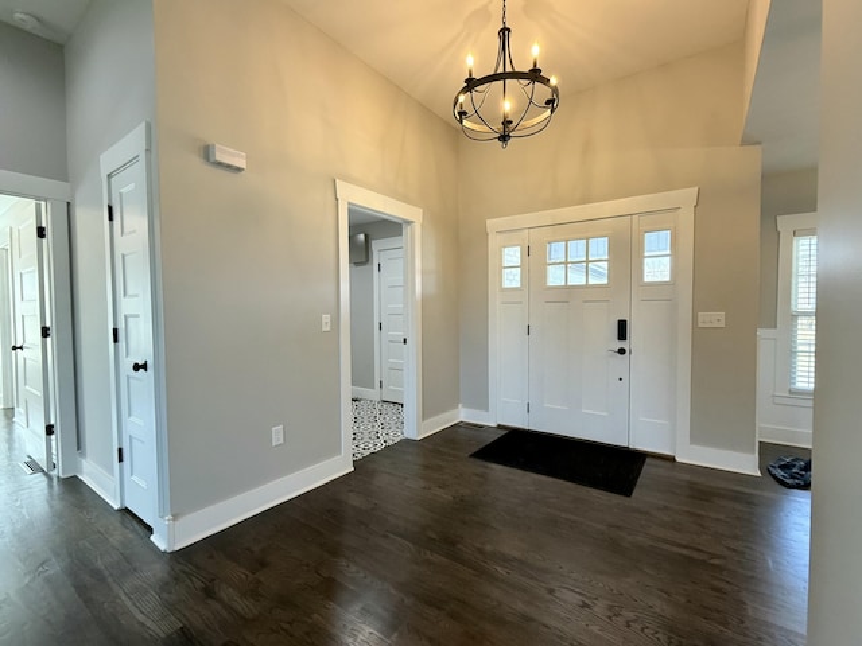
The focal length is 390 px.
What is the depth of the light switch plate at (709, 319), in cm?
314.8
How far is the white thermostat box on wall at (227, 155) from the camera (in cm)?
229.1
